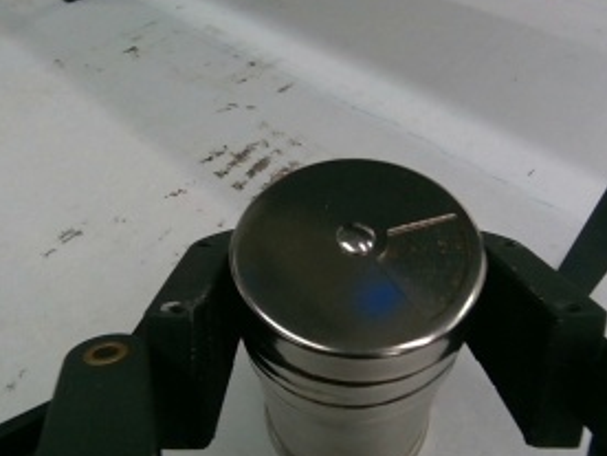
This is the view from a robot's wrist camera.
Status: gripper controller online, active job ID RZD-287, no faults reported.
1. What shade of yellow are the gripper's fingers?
They aren't yellow; they're black.
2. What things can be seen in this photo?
A metal canister, black gripper fingers, a scuffed white surface
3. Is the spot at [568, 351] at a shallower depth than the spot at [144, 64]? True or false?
True
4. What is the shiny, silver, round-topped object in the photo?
It is a metal canister with a lid, possibly a shaker.
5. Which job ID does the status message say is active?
RZD-287
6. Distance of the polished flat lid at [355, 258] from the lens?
~7.8 cm
